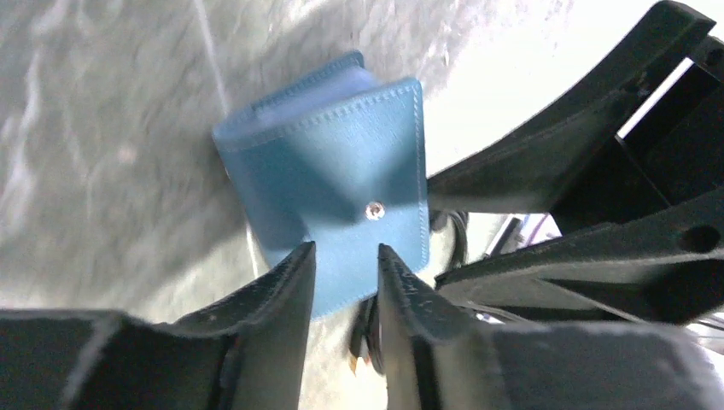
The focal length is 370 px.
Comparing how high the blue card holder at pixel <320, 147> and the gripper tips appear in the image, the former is higher.
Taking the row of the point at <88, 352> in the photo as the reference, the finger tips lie above it.
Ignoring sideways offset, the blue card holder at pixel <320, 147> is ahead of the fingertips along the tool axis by 1.7 centimeters.
